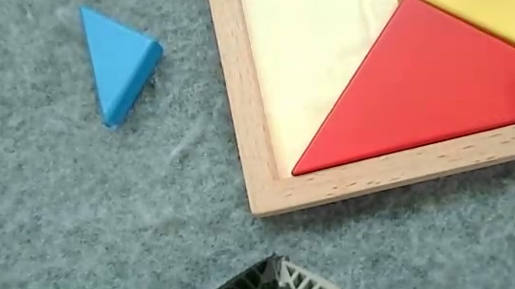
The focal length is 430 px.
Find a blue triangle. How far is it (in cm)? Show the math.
Position in the image: (126, 56)
Edges: (93, 68), (161, 54)
Apparent span = sqrt((161 - 93)^2 + (68 - 54)^2) = 69 px
Actual span ≈ 2.3 cm
Distance = focal length * actual span / apparent span = 430 * 2.3 / 69 = 14.3 cm
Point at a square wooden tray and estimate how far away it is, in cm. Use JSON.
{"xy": [274, 195], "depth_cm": 13.4}
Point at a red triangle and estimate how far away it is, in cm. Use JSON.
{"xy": [438, 80], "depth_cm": 13.1}
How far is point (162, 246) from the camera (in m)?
0.146
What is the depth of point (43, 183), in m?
0.157
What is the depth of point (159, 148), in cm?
15.2
